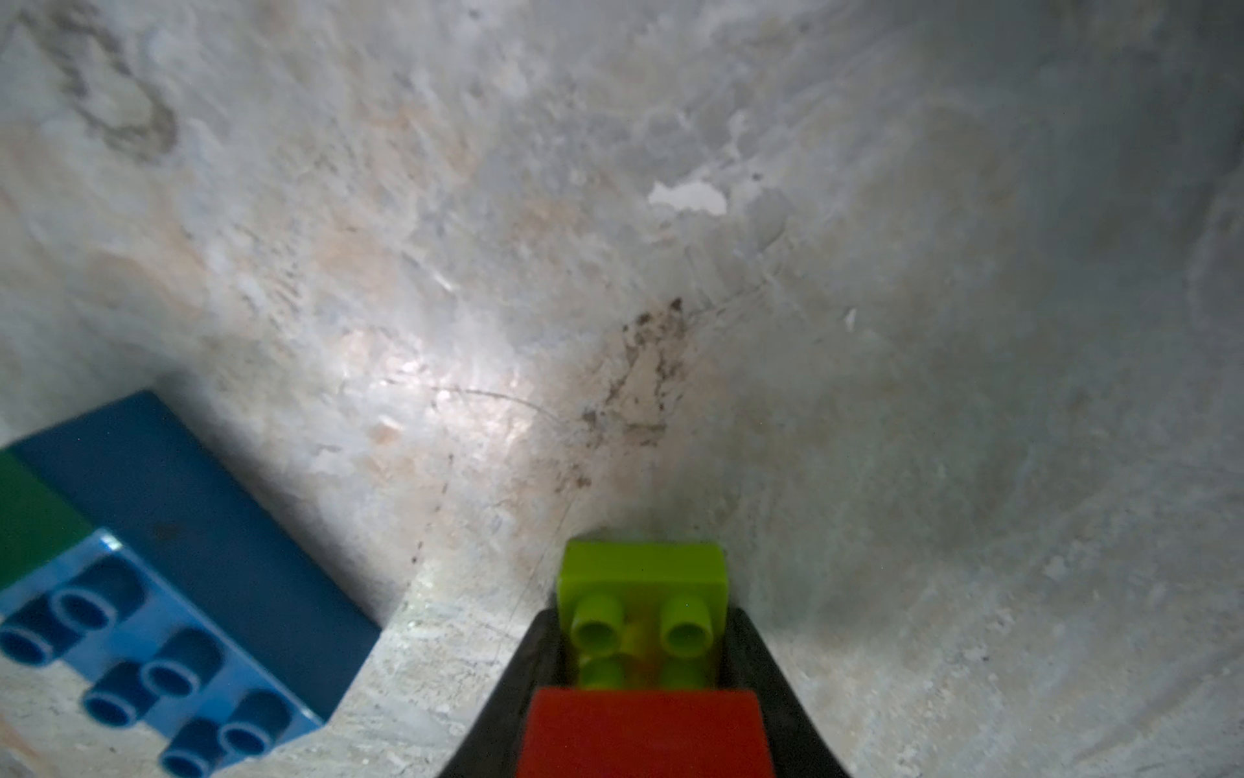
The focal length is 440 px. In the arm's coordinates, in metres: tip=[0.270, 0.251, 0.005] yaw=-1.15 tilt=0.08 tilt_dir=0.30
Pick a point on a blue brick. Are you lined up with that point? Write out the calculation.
Blue brick: at (168, 606)
Where the gripper would land: (632, 634)
Offset right in the picture: about -0.075 m
Offset up in the picture: about 0.025 m
Picture right, in the arm's axes = (cos(yaw), sin(yaw)) = (cos(-1.15), sin(-1.15)) = (0.408, -0.913)
Picture up, in the arm's axes = (-sin(yaw), cos(yaw)) = (0.913, 0.408)
Move = offset right * picture right + offset up * picture up = -0.075 * (0.408, -0.913) + 0.025 * (0.913, 0.408) = (-0.008, 0.079) m
New position = tip + move = (0.270, 0.251) + (-0.008, 0.079) = (0.262, 0.330) m
Distance to move = sqrt((-0.008)^2 + 0.079^2) = 0.079 m
Lined up (within 0.02 m)? 0.079 >= 0.02, so no
